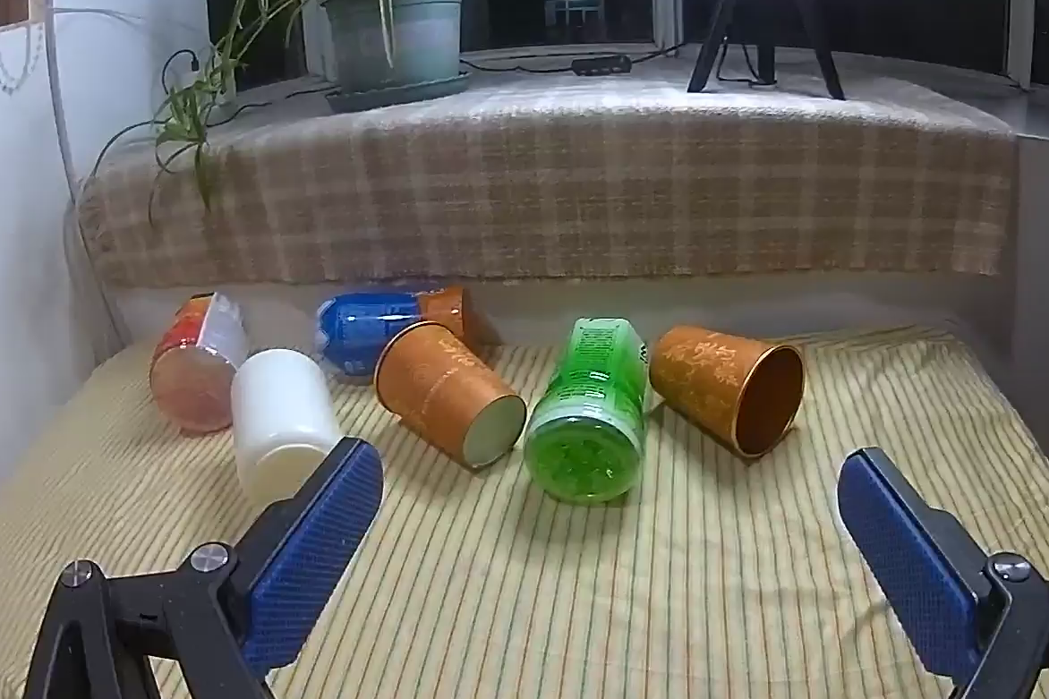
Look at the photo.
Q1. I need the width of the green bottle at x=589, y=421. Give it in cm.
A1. 5.9cm

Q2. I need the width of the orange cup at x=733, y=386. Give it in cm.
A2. 6.3cm

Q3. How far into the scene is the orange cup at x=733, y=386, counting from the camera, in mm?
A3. 301mm

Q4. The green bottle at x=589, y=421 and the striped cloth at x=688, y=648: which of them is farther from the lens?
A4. the green bottle

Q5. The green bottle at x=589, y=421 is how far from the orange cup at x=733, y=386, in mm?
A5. 85mm

